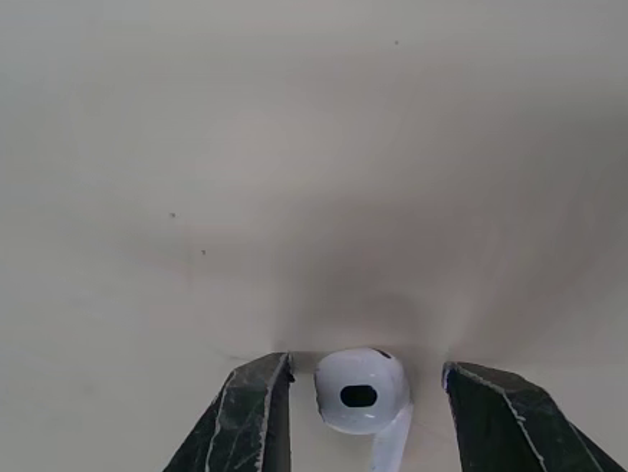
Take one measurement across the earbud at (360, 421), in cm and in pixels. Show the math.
Real size ≈ 1.6 cm
Opposite edges: (331, 426), (411, 413)
Size in the image = √((411 − 331)² + (426 − 413)²) = 81 px
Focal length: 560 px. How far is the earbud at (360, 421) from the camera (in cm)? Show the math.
Depth = focal length × real size / size in the image = 560 × 1.6 / 81 = 11.1 cm
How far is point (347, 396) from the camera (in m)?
0.104
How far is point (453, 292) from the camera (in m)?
0.100
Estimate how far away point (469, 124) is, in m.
0.088
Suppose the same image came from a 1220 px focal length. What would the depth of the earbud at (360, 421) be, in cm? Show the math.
Depth = focal length × real size / size in the image = 1220 × 1.6 / 81 = 24.1 cm
